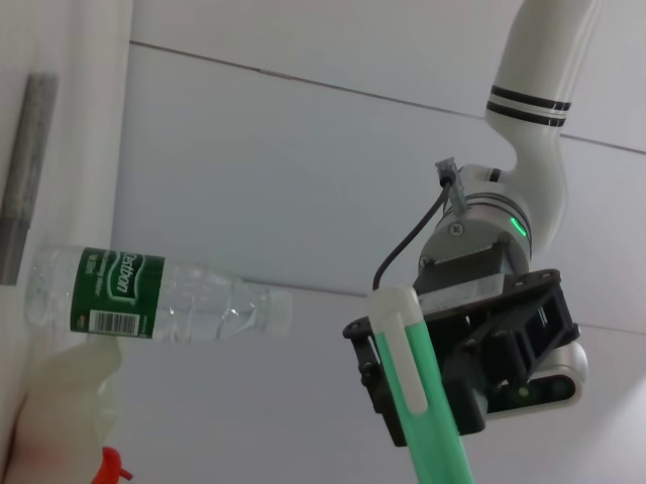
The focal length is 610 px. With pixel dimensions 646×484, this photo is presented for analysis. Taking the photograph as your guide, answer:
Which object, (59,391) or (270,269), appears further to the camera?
(270,269)

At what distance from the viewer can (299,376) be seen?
33.06 inches

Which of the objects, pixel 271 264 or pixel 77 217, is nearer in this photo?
pixel 77 217

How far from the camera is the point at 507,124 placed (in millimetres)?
471

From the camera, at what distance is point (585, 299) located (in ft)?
3.62

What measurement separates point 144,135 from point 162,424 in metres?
0.39

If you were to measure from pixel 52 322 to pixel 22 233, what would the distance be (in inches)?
4.53

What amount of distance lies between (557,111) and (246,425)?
0.51 metres

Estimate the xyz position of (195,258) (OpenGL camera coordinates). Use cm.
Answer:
(-21.4, -2.4, -97.2)

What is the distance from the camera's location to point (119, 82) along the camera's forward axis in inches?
28.96

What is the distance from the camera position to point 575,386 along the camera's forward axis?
385 millimetres

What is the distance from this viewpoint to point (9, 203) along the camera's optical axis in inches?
12.15

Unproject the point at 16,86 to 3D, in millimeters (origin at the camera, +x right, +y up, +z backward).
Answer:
(-156, 78, -307)

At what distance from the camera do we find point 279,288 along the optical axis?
1.01m

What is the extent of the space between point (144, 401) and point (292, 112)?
0.43m

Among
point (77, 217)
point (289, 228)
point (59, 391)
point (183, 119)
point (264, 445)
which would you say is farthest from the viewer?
point (289, 228)

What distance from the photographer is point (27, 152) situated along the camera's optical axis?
12.39 inches

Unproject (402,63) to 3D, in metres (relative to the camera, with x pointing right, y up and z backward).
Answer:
(0.099, 0.249, -0.846)

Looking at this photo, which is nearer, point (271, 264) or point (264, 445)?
point (264, 445)

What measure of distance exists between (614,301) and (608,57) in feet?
1.50

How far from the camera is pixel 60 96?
415 millimetres

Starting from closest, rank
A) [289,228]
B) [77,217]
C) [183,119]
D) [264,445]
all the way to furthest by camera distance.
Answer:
[77,217]
[264,445]
[183,119]
[289,228]

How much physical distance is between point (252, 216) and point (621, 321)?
0.71 meters
